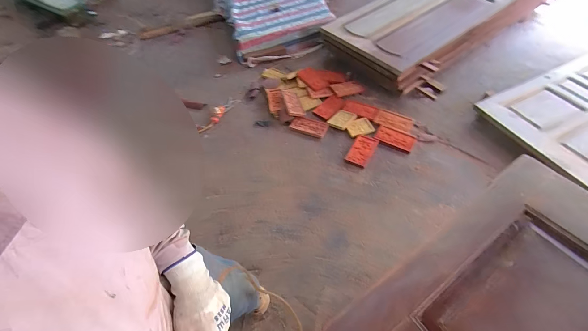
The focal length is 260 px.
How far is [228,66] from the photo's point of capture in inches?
91.85

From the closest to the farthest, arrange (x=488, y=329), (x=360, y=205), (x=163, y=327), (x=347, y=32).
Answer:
(x=163, y=327) < (x=488, y=329) < (x=360, y=205) < (x=347, y=32)

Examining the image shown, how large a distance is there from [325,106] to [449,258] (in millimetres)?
1474

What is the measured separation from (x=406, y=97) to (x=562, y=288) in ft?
5.267

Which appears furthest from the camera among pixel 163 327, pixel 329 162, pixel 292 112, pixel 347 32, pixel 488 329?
pixel 347 32

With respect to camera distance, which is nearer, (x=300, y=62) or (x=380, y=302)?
(x=380, y=302)

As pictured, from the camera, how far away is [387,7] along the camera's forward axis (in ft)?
7.403

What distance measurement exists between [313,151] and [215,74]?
1217mm

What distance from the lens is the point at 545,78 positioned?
6.229 feet

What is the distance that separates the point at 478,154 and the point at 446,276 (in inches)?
59.38

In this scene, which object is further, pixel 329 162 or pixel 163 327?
pixel 329 162

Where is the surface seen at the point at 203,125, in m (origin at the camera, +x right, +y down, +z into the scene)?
(-0.672, -0.300, 1.942)

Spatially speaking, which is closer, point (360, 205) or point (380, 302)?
point (380, 302)

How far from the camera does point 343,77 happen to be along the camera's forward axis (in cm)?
215.2

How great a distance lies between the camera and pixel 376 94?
2.031 m

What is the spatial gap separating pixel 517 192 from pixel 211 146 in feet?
5.501

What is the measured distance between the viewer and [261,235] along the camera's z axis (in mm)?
1416

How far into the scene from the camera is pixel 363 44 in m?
2.069

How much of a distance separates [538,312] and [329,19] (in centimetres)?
229.3

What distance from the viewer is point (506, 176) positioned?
73.8 cm

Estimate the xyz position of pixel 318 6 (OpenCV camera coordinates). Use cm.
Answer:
(23.5, -153.0, 251.8)

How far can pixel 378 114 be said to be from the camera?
74.38 inches

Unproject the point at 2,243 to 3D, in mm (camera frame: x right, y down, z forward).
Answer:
(-115, 31, 103)
